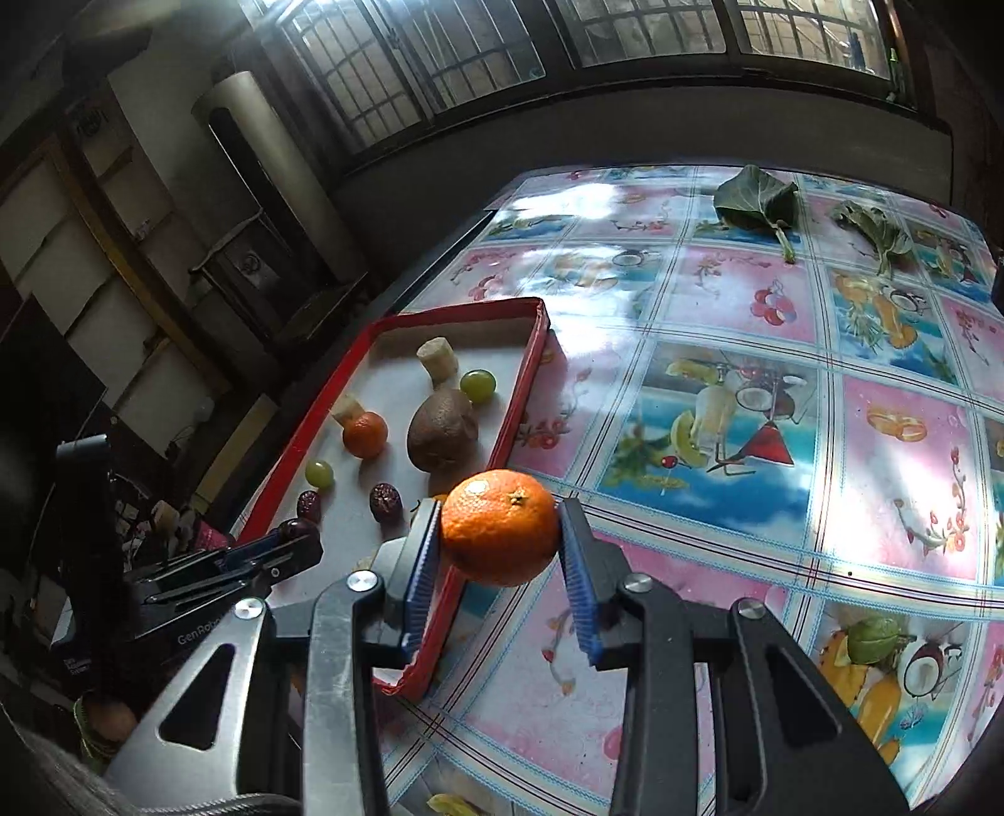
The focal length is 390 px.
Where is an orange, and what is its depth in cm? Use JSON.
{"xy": [500, 516], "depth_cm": 10.5}
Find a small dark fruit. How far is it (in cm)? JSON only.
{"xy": [384, 499], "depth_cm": 23.9}
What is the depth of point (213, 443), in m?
1.43
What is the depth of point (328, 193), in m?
1.64
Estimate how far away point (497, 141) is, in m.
1.19
